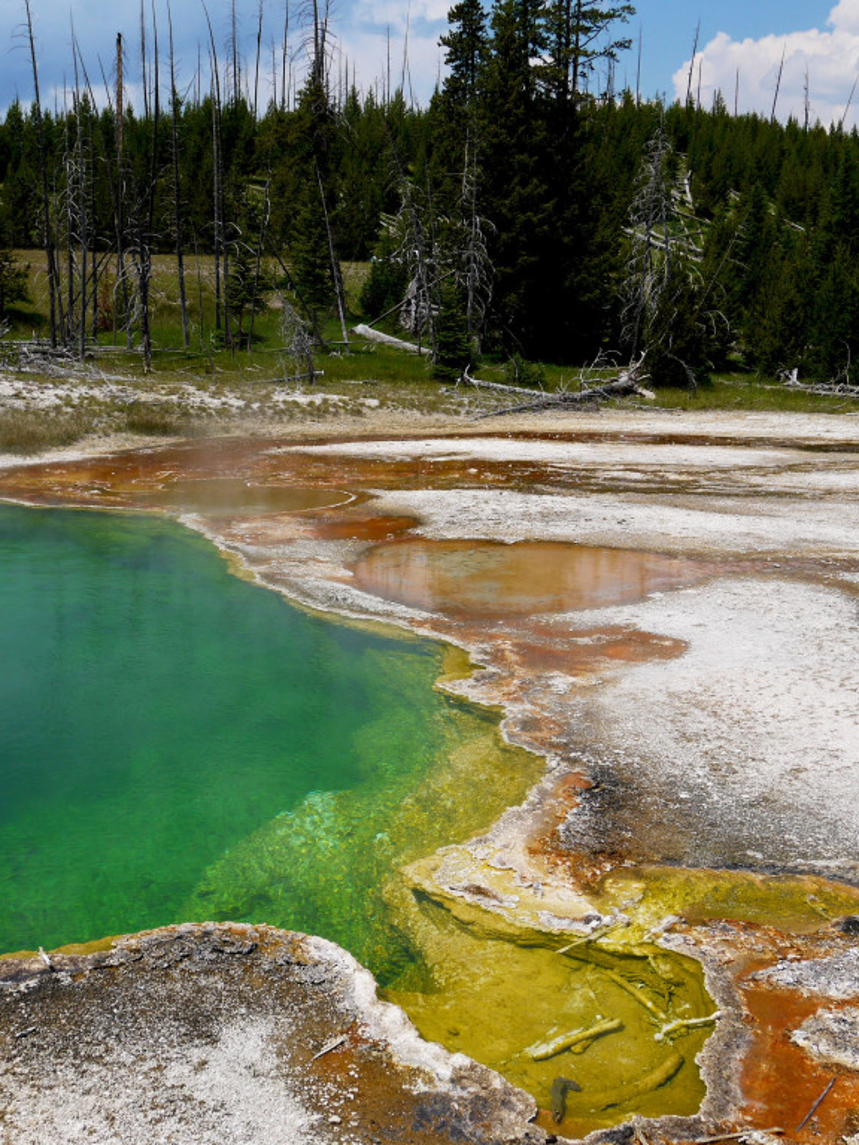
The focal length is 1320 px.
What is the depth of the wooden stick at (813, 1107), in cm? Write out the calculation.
Endpoints: (836, 1075), (796, 1133)
Physical size ≈ 19.9 cm
Size in pixels = sqrt((836 - 796)^2 + (1133 - 1075)^2) = 70 px
Depth = focal length * physical size / size in pixels = 1320 * 19.9 / 70 = 375.3 cm
